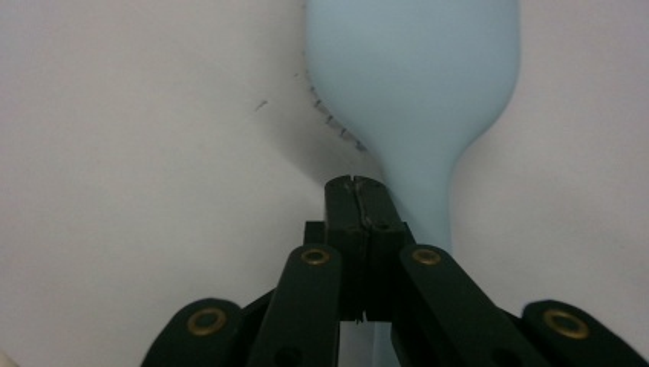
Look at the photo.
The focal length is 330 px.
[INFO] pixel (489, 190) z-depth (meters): 0.13
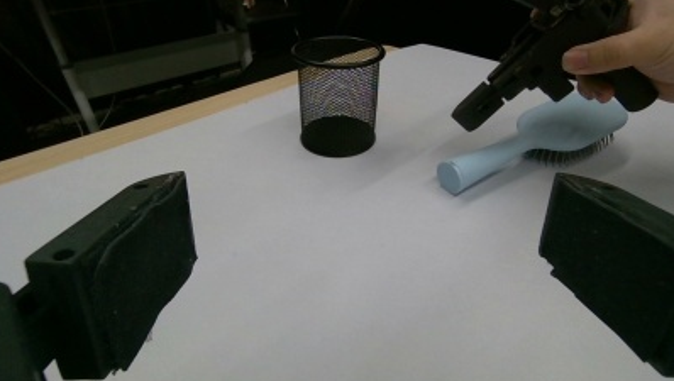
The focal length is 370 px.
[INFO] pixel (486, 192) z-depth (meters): 0.33
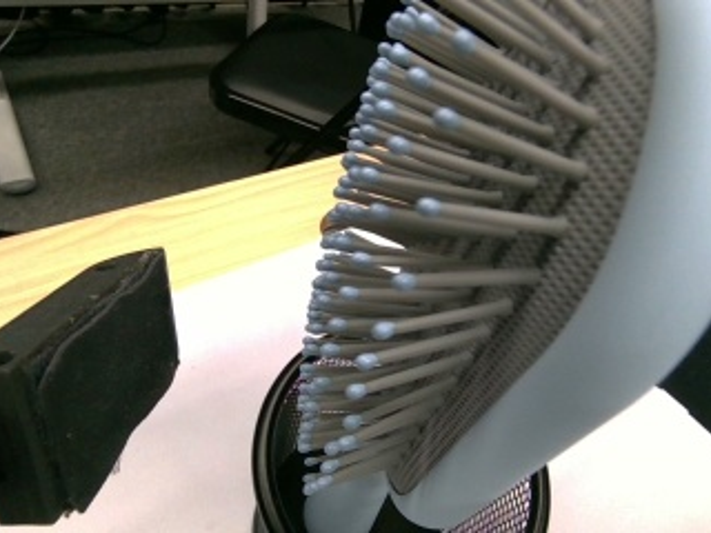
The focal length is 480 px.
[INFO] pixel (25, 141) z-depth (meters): 1.28
